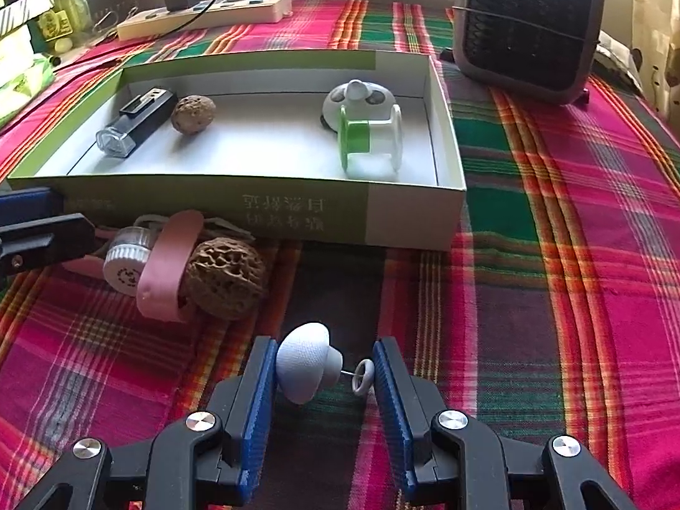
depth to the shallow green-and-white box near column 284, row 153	212 millimetres
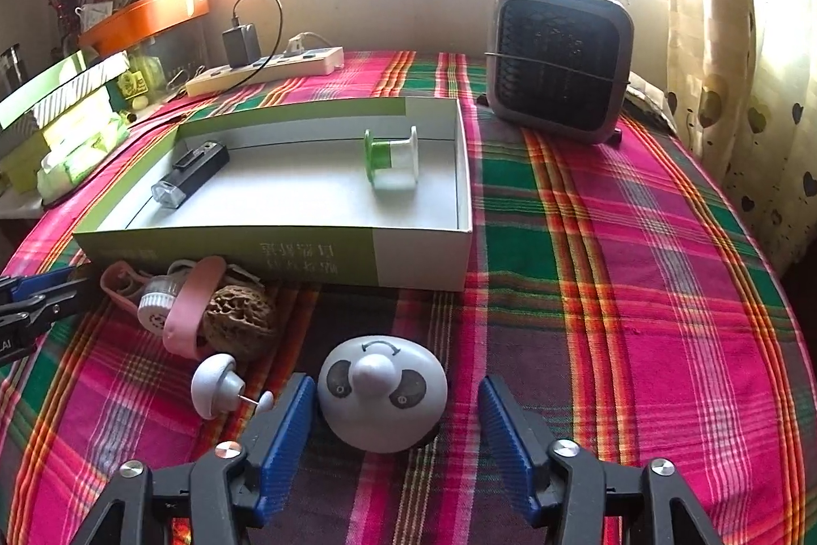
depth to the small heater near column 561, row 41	185 millimetres
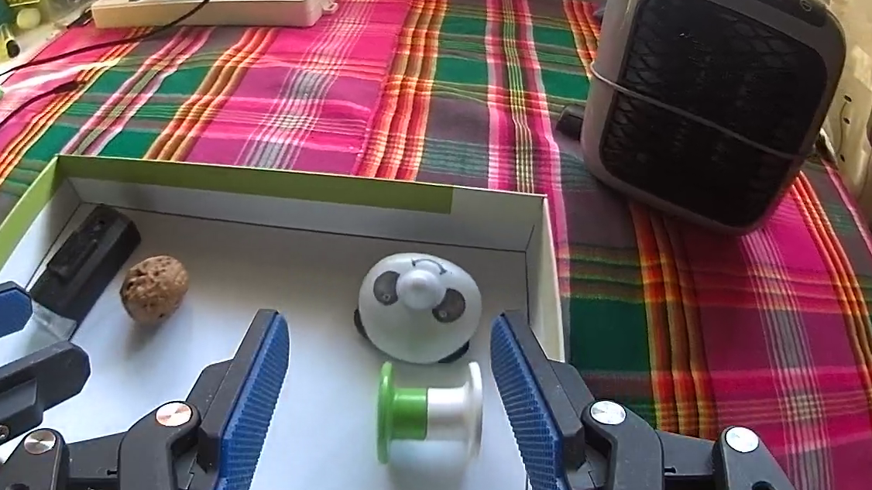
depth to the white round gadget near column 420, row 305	163 millimetres
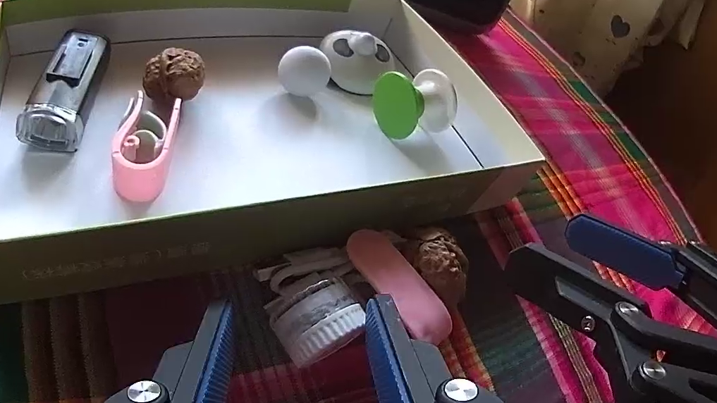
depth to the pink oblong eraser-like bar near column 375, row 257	141 millimetres
